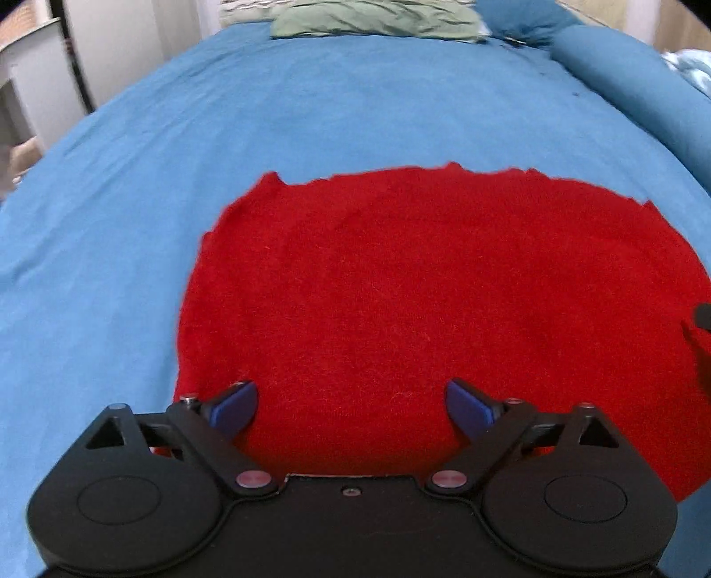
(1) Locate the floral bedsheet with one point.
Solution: not in this picture
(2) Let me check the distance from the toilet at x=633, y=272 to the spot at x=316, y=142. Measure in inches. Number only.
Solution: can't see any toilet
(3) Point to a red knitted garment, then give the depth in inches.
Solution: x=436, y=284, 7 in
